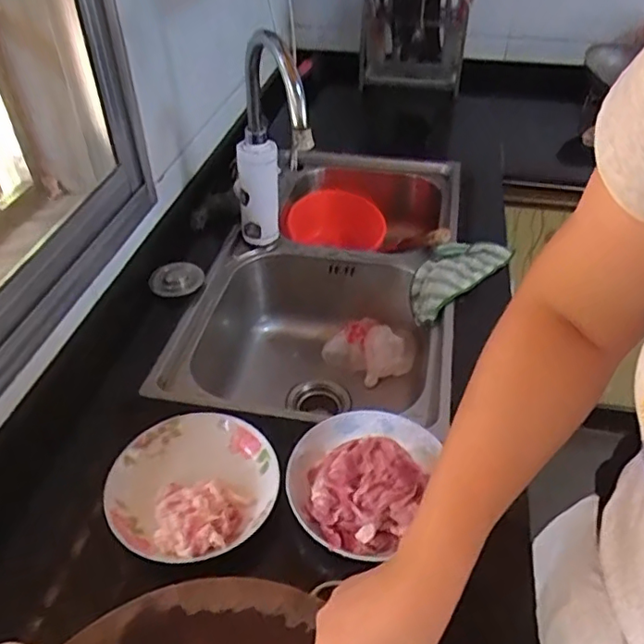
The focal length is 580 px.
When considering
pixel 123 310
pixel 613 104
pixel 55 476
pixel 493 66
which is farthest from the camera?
pixel 493 66

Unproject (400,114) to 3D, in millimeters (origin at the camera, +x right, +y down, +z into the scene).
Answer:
(199, -529, 1481)

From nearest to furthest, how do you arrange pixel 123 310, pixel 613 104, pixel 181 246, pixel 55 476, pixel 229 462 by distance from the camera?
pixel 613 104 < pixel 229 462 < pixel 55 476 < pixel 123 310 < pixel 181 246

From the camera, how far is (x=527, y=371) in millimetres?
405

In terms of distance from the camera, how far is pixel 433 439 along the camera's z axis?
660mm

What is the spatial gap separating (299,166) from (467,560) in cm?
99.2

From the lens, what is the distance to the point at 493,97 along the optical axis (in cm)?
147.4

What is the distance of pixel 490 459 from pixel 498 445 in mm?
11

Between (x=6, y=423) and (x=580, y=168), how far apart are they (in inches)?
54.78

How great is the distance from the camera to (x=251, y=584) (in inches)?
20.33

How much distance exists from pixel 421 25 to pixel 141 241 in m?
0.919

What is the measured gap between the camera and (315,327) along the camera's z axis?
1.066m

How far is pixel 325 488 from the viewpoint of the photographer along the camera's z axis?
1.897ft

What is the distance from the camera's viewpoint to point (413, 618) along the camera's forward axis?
377 mm

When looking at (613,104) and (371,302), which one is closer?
(613,104)

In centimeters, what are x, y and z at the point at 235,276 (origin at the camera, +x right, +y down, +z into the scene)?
(-14.6, -7.7, 98.2)

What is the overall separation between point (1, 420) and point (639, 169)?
64.7 centimetres

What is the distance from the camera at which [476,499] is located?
39.1 cm

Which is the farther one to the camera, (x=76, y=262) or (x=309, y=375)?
(x=309, y=375)

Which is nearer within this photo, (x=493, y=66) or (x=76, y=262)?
(x=76, y=262)

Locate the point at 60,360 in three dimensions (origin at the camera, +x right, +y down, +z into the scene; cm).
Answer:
(-32.4, 4.8, 72.0)

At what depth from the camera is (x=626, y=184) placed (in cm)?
29.7

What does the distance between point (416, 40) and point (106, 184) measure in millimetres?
938
